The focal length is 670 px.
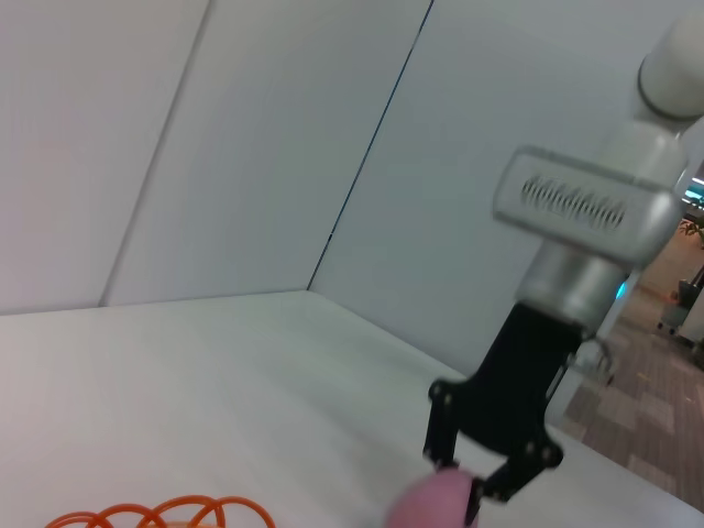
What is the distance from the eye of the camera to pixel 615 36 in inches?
31.79

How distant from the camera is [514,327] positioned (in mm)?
428

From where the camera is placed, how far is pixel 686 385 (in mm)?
4097

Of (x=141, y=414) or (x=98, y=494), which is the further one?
(x=141, y=414)

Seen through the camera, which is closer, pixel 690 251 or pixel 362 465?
pixel 362 465

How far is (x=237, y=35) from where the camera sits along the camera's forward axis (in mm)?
620

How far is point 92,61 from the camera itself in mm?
503

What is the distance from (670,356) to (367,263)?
4397 mm

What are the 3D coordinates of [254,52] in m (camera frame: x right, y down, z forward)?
(-0.087, -0.208, 0.651)

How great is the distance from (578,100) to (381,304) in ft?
1.21

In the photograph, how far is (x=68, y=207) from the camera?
0.55 m

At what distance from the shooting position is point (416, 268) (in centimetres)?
92.6

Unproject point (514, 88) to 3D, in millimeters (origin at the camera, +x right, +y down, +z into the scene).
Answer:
(216, -228, 860)

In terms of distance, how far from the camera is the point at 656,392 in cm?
361.3

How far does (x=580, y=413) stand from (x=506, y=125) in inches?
84.07

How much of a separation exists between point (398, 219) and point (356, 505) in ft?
1.69

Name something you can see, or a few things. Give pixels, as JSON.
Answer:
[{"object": "peach", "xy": [432, 502]}]

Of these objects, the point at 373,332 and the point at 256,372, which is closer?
the point at 256,372
